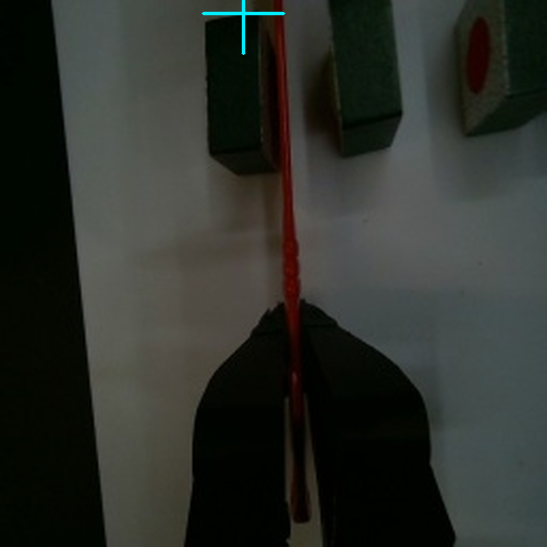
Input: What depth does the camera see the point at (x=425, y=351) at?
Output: Close to 5.3 in.
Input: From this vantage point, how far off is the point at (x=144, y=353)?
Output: Approximately 6.4 in.
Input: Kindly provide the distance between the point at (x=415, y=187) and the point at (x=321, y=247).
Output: Around 1.7 in, point to point.
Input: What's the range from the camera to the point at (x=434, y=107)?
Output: About 5.2 in.
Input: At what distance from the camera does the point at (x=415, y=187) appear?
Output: I'd estimate 5.3 in.
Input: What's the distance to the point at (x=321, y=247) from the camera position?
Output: Somewhere near 5.6 in.
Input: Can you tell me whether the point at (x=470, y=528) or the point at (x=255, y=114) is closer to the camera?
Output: The nearer one is the point at (x=255, y=114).
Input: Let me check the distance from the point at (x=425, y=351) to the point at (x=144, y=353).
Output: My estimate is 5.0 in.
